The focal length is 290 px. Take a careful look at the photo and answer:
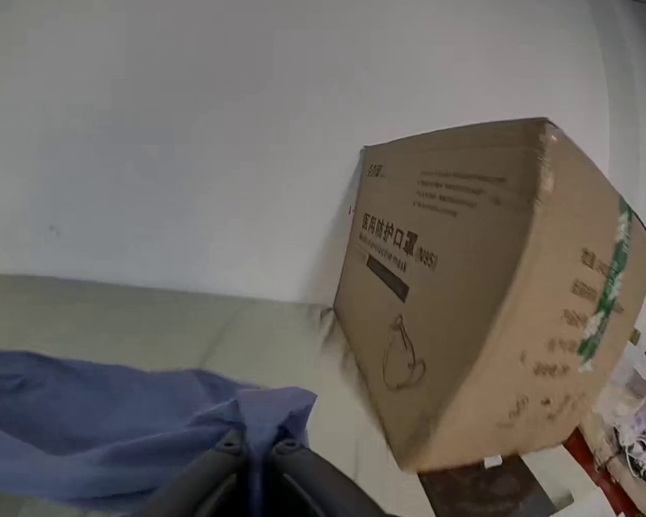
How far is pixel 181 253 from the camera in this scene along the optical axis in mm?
781

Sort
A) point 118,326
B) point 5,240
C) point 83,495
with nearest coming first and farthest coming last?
point 83,495 < point 118,326 < point 5,240

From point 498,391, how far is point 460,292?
14.5 centimetres

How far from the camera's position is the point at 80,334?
45.8 cm

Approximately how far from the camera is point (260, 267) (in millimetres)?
847

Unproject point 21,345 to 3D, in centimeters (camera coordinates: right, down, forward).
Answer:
(-60.7, 15.3, 34.7)

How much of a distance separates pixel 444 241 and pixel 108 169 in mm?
850

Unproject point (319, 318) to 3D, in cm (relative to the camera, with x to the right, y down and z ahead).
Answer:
(-0.7, 16.8, 81.5)

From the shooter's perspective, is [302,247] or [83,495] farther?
[302,247]

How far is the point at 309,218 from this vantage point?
0.84m

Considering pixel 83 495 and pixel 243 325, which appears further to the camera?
pixel 243 325

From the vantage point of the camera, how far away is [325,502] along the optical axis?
0.06 metres

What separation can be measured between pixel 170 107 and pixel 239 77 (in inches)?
8.04

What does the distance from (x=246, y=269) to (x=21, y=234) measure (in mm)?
815

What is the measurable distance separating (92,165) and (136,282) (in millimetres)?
393

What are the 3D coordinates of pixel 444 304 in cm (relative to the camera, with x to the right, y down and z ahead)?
(17.5, 5.9, 39.6)

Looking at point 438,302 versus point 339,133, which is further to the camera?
point 339,133

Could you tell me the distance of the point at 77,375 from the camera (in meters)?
0.33

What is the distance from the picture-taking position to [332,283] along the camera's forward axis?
908 millimetres

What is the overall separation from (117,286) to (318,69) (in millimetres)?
868

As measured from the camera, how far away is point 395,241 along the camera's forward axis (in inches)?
22.73

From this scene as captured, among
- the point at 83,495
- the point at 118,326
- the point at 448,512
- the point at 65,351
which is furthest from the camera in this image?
the point at 118,326

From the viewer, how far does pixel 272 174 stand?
30.99 inches
